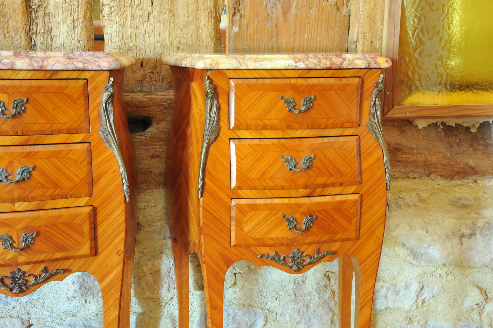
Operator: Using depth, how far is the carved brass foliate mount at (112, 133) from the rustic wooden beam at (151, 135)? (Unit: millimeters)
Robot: roughly 308 mm
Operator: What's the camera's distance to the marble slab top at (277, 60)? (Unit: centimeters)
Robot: roughly 109.5 cm
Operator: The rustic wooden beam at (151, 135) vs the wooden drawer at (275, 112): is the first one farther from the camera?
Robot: yes
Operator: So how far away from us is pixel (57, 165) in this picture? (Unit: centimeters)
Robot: roughly 108.6 cm
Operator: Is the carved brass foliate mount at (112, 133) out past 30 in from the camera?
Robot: yes
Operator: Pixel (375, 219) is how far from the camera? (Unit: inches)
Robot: roughly 46.9 in
